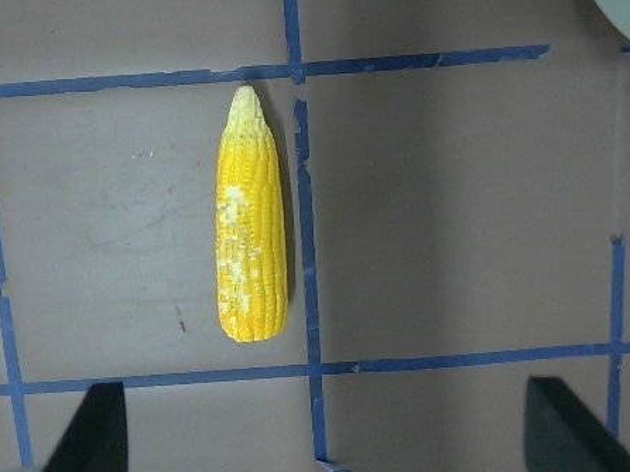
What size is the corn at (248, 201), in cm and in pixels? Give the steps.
True size ~ 18.5 cm
Endpoints: (244, 86), (254, 339)
Size in pixels = sqrt((254 - 244)**2 + (339 - 86)**2) = 253 px
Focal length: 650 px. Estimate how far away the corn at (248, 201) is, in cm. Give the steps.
Depth = focal length * true size / size in pixels = 650 * 18.5 / 253 = 47.5 cm
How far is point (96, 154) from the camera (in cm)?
49.5
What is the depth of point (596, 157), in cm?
49.5
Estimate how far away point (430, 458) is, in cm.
54.5
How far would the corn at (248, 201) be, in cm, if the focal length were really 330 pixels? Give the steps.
Depth = focal length * true size / size in pixels = 330 * 18.5 / 253 = 24.1 cm
